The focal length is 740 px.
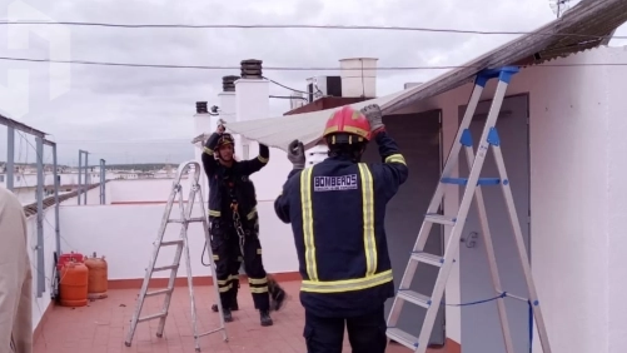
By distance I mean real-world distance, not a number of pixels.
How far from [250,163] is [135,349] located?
2.24 meters

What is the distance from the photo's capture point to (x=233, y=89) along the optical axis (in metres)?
18.6

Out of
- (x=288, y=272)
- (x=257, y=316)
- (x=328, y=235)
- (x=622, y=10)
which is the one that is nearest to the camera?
(x=328, y=235)

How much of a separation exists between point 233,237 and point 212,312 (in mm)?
1180

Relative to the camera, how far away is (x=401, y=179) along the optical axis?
4183 mm

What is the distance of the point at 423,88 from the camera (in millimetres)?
4474

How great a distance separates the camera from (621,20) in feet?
16.8

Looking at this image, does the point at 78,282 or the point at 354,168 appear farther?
the point at 78,282

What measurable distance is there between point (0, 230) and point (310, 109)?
9.37m

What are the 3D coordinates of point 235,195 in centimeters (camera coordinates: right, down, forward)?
(-85, 21, 811)

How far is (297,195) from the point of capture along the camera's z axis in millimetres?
4127

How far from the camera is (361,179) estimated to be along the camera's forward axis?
4009mm

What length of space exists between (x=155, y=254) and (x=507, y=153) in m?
3.61

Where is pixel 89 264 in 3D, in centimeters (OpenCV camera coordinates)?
(-292, 115, 967)

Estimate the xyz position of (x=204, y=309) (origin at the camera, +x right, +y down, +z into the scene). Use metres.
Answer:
(-1.32, 1.62, 9.01)

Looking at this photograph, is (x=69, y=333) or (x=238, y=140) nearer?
(x=69, y=333)

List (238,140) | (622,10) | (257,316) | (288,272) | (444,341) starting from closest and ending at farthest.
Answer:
1. (622,10)
2. (444,341)
3. (257,316)
4. (288,272)
5. (238,140)

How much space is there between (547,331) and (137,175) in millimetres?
23708

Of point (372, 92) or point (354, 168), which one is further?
point (372, 92)

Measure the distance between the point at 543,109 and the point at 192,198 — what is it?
379 centimetres

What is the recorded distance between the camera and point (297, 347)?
7.05m

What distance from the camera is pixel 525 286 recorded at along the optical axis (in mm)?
5104

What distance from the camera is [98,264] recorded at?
9.69 metres
